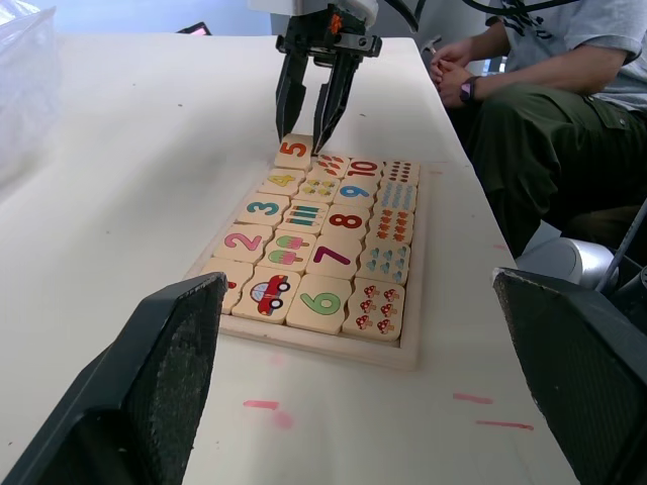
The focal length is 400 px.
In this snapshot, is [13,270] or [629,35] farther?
[629,35]

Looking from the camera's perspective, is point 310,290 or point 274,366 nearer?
point 274,366

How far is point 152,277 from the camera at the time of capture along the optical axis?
0.751 feet

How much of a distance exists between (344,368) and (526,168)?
765mm

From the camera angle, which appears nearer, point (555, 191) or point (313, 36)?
point (313, 36)

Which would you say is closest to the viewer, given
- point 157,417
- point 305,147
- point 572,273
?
point 157,417

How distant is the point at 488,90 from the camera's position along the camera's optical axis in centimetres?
93.6

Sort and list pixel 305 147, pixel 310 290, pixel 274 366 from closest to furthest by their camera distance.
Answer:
pixel 274 366
pixel 310 290
pixel 305 147

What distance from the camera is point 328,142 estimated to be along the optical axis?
36.9 cm

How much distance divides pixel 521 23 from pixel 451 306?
1052 mm

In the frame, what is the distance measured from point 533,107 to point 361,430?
83.8 centimetres

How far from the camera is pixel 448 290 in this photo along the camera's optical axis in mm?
222

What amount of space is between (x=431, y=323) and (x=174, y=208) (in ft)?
0.636

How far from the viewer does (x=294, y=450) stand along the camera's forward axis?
154mm

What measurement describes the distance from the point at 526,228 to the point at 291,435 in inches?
32.60

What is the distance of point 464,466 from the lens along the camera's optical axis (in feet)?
0.489

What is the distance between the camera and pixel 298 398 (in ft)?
0.562

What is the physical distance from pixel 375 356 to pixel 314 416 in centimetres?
4.0

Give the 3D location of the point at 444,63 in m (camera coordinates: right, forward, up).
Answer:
(0.309, 1.028, 0.466)

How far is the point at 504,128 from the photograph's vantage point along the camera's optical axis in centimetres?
80.2

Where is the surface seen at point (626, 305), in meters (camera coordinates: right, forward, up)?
(0.256, 0.334, -0.054)

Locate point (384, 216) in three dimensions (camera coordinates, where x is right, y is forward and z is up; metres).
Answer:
(0.040, 0.268, 0.017)

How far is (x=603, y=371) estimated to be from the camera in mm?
63
